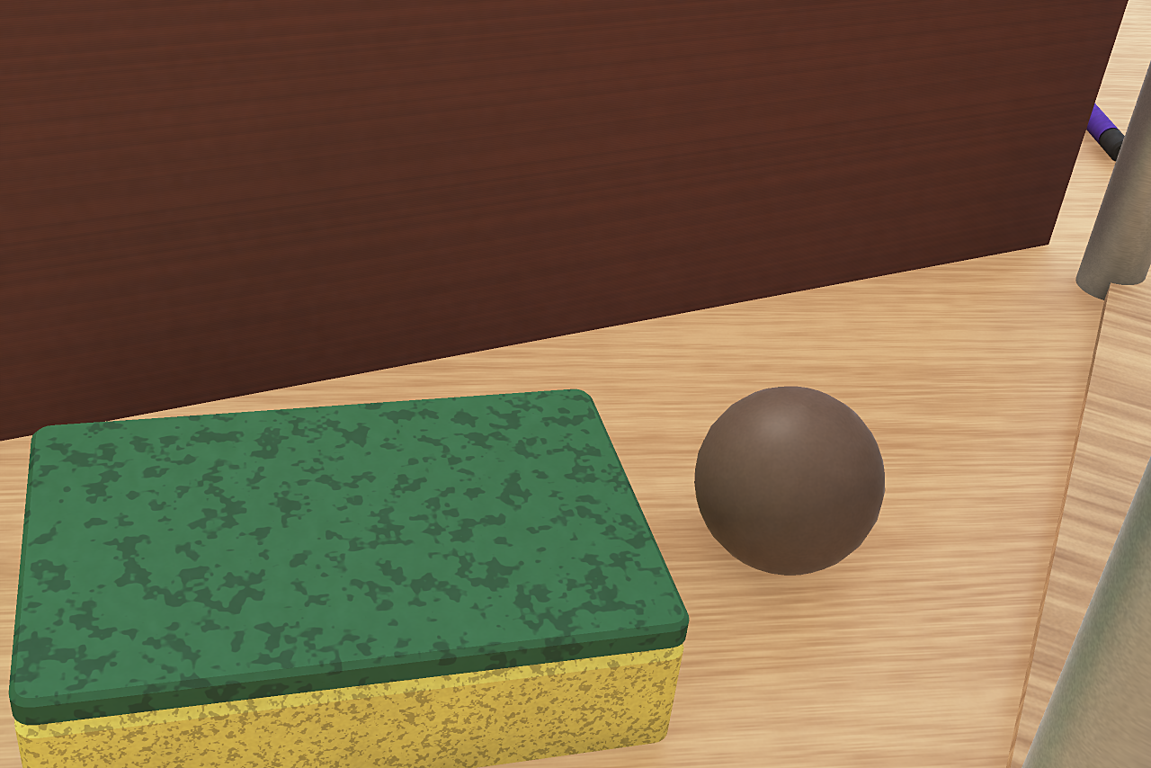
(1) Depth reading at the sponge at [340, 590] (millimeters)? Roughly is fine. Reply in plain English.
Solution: Estimated at 242 mm.
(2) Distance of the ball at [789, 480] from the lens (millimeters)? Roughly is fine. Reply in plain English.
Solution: The camera is 278 mm from the ball at [789, 480].
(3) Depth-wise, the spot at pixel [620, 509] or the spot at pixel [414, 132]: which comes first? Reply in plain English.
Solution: Pretty sure it's the spot at pixel [620, 509].
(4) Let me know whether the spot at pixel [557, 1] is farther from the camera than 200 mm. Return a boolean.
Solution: true
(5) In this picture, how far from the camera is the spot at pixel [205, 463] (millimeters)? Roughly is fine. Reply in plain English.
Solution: That's 266 mm.
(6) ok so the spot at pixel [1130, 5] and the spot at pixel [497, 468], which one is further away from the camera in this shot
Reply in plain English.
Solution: The spot at pixel [1130, 5] is more distant.
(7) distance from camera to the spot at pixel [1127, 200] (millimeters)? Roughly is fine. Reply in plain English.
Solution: About 401 mm.
